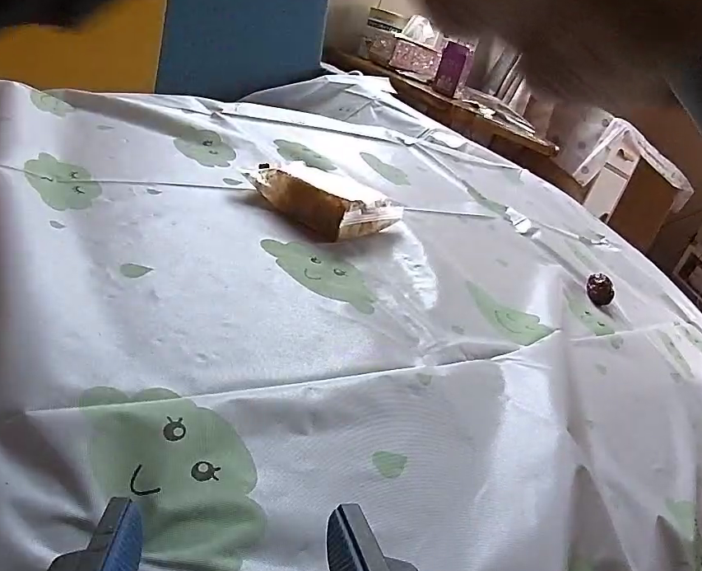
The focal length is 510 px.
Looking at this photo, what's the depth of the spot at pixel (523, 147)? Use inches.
Its depth is about 54.0 inches.
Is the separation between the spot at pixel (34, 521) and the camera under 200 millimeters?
yes
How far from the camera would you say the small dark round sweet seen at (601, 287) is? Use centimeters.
Estimated at 41.2 centimeters.
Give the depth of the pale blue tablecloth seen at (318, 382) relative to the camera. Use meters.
Approximately 0.179 meters.
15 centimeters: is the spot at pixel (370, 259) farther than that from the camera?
yes
